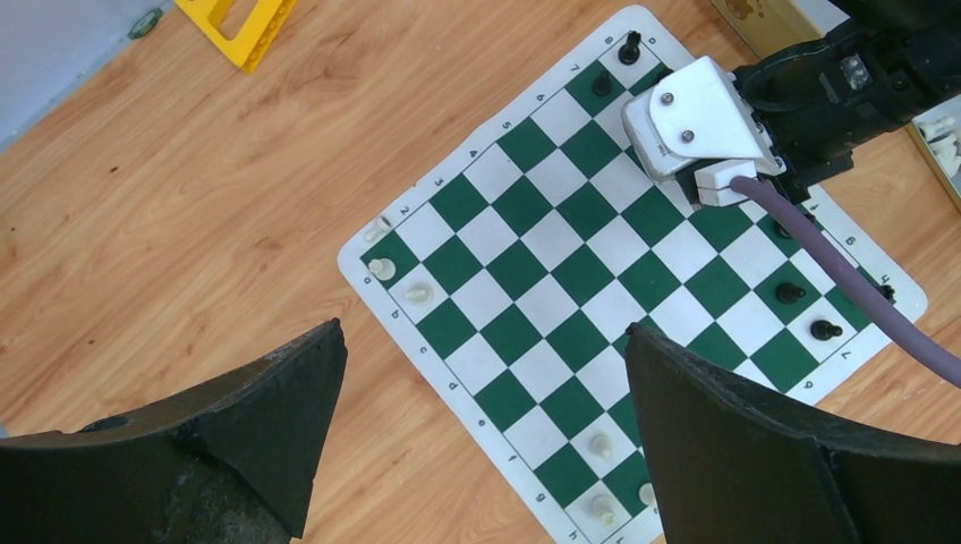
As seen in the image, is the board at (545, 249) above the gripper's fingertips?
yes
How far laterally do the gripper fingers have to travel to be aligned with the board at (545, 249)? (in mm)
right 46 millimetres
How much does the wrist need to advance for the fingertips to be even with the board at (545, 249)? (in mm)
186 millimetres
